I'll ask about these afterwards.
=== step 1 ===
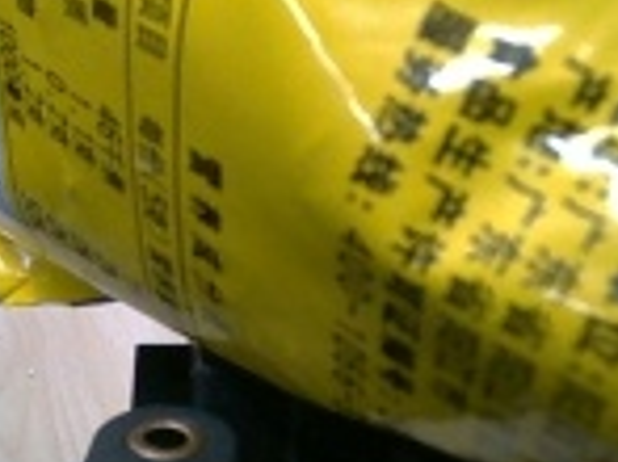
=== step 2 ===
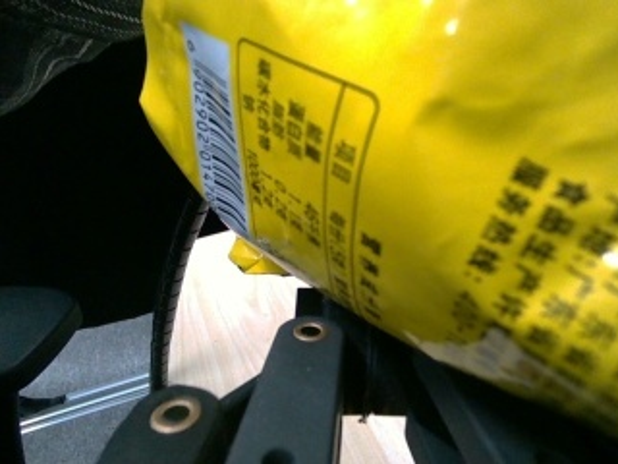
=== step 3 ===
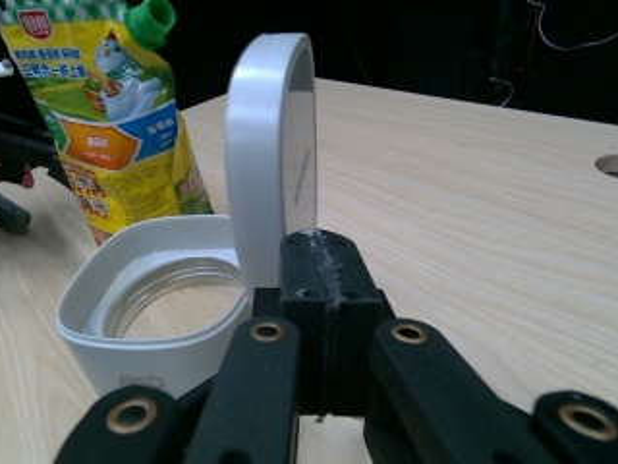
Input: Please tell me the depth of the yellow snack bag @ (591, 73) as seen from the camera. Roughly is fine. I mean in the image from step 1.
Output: 0.06m from the camera.
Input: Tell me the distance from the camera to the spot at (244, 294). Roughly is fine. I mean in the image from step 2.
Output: 0.34m, roughly.
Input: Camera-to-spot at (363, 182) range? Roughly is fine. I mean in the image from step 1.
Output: Around 0.07m.
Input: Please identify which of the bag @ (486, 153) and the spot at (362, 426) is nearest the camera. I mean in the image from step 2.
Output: Pretty sure it's the bag @ (486, 153).
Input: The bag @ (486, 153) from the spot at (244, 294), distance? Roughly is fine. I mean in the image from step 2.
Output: Just about 0.31m.
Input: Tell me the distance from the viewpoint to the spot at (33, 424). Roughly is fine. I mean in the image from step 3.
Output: About 0.22m.
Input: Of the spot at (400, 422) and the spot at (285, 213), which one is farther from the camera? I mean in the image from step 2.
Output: I think the spot at (400, 422).
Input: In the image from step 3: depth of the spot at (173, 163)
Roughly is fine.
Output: It's roughly 0.27m from the lens.
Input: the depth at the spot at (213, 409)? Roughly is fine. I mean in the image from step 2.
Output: About 0.06m.
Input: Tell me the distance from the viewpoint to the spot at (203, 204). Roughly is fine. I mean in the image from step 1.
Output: Looks like 0.08m.
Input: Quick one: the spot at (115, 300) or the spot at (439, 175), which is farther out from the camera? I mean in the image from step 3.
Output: The spot at (439, 175), I'd say.
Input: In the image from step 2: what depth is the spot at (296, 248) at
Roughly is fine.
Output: 0.07m or so.
